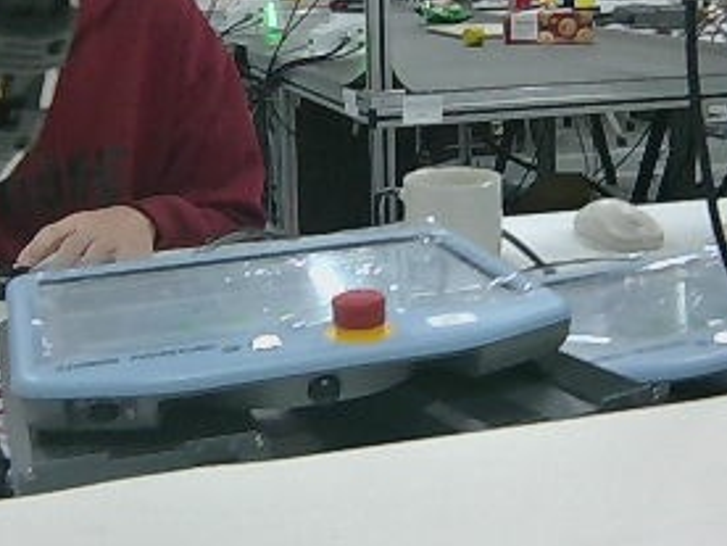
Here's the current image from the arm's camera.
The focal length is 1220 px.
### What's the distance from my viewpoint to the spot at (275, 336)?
25.4 in

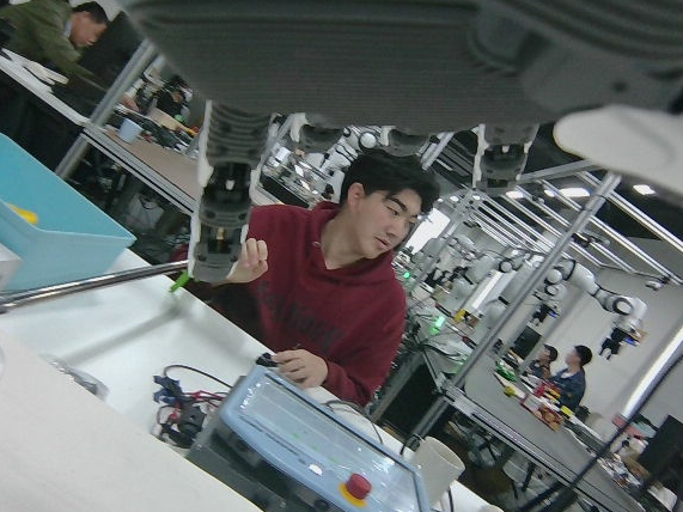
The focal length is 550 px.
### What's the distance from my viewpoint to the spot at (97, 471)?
16.9 in

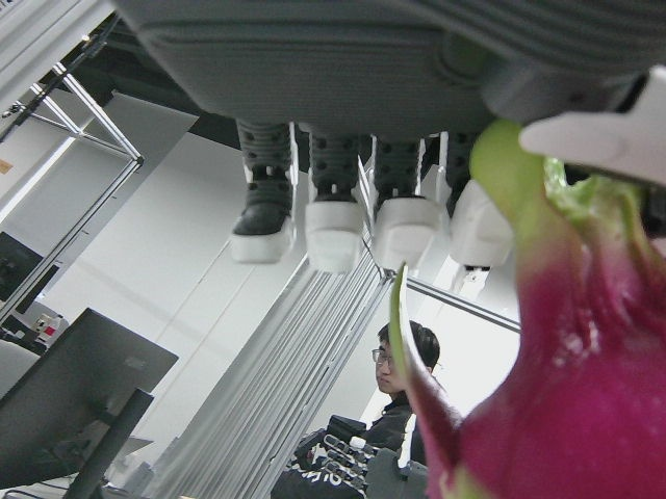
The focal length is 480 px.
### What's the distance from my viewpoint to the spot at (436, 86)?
3.2 in

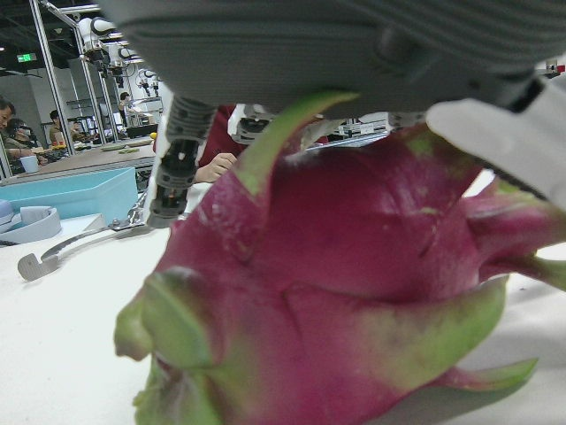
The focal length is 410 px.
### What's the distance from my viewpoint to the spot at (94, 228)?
24.4 in

